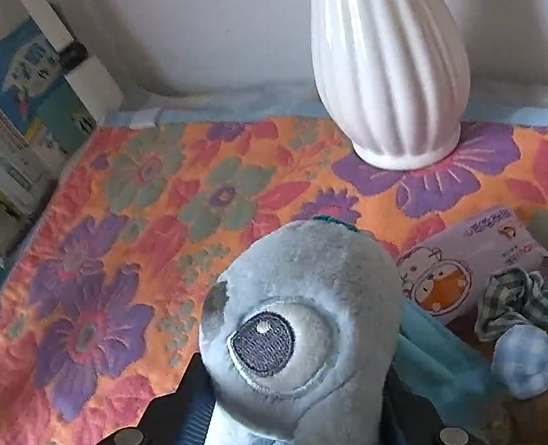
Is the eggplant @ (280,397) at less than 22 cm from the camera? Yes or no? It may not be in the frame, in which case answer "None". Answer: None
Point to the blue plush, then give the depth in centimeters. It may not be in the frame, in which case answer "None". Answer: (300,359), 9.0 cm
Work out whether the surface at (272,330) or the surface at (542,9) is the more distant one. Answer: the surface at (542,9)
